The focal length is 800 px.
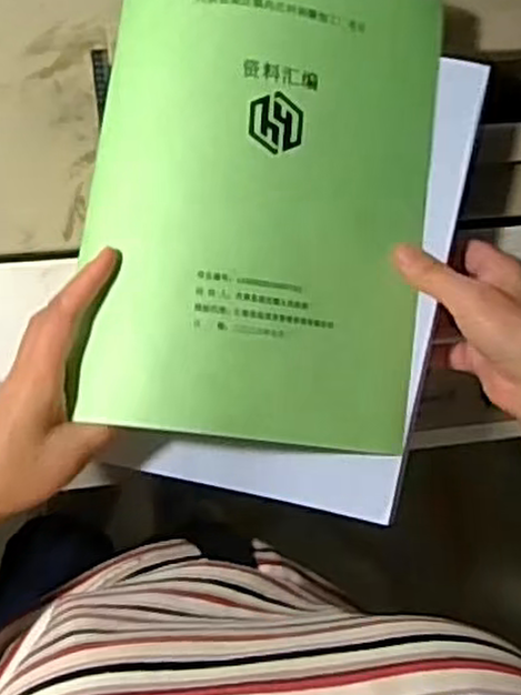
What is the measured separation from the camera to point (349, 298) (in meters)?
0.491

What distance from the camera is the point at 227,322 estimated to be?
0.455 meters

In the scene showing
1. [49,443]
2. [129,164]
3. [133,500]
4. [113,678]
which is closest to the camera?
[113,678]

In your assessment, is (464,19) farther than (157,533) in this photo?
No

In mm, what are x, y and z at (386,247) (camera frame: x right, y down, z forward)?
(77, -62, 506)

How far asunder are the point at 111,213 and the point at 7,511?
0.178 metres

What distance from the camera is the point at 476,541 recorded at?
1346mm

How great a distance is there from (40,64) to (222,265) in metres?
0.200

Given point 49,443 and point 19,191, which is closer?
point 49,443

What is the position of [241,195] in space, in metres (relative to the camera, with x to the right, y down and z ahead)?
(-0.011, -0.086, 0.465)

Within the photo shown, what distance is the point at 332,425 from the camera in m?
0.474

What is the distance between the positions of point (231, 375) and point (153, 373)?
44 millimetres

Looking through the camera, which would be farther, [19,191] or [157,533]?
[157,533]

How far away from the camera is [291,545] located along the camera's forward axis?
1.396 metres

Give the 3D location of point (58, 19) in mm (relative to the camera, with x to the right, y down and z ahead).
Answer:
(-134, -216, 535)

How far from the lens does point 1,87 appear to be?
0.524 metres

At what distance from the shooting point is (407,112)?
0.518 m

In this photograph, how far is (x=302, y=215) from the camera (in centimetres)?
48.4

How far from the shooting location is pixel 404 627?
31.0 centimetres

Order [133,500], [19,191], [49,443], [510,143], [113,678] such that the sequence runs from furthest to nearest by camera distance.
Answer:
[133,500] → [510,143] → [19,191] → [49,443] → [113,678]

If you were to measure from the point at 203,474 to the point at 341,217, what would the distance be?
6.98 inches

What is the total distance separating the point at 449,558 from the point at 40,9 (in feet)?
3.662

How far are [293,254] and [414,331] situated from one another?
0.310 feet
